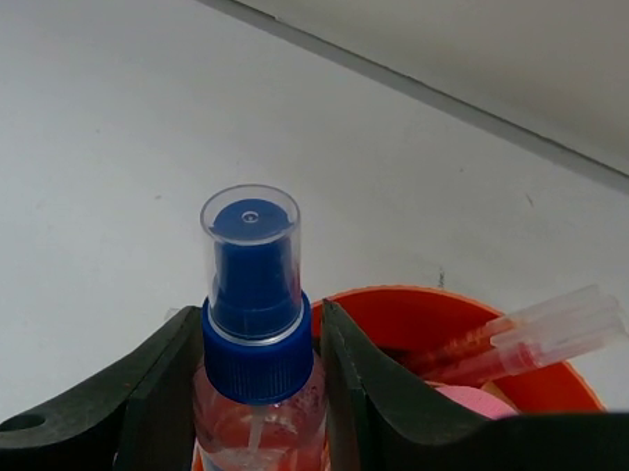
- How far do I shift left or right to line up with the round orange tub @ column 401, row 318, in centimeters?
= right by 5.2
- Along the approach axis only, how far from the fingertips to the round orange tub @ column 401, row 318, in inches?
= 1.4
